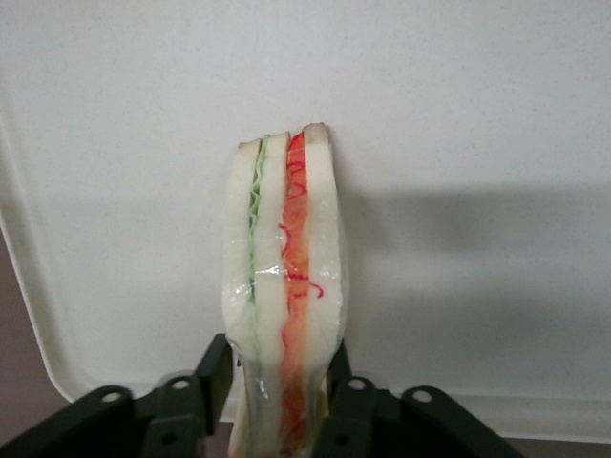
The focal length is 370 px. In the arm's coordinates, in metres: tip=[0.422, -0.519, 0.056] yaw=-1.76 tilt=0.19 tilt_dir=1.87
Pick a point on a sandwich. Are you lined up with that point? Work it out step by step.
Sandwich: at (284, 287)
Where the gripper would land: (280, 352)
Gap right in the picture ≈ 0.008 m
Gap up in the picture ≈ 0.041 m
Picture right, in the arm's axes = (cos(yaw), sin(yaw)) = (cos(-1.76), sin(-1.76)) = (-0.188, -0.982)
Picture up, in the arm's axes = (-sin(yaw), cos(yaw)) = (0.982, -0.188)
Move = gap right × picture right + gap up × picture up = 0.008 × (-0.188, -0.982) + 0.041 × (0.982, -0.188) = (0.039, -0.016) m
New position = tip + move = (0.422, -0.519) + (0.039, -0.016) = (0.461, -0.535) m
Length of the move = √(0.039² + (-0.016)²) = 0.042 m
Lined up (within 0.02 m)? 0.042 ≥ 0.02, so no
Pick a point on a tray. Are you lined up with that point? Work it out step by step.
Tray: at (458, 115)
Where the gripper would land: (280, 352)
Gap right in the picture ≈ 0.077 m
Gap up in the picture ≈ 0.101 m
Picture right, in the arm's axes = (cos(yaw), sin(yaw)) = (cos(-1.76), sin(-1.76)) = (-0.188, -0.982)
Picture up, in the arm's axes = (-sin(yaw), cos(yaw)) = (0.982, -0.188)
Move = gap right × picture right + gap up × picture up = 0.077 × (-0.188, -0.982) + 0.101 × (0.982, -0.188) = (0.085, -0.095) m
New position = tip + move = (0.422, -0.519) + (0.085, -0.095) = (0.507, -0.614) m
Length of the move = √(0.085² + (-0.095)²) = 0.127 m
Lined up (within 0.02 m)? 0.127 ≥ 0.02, so no
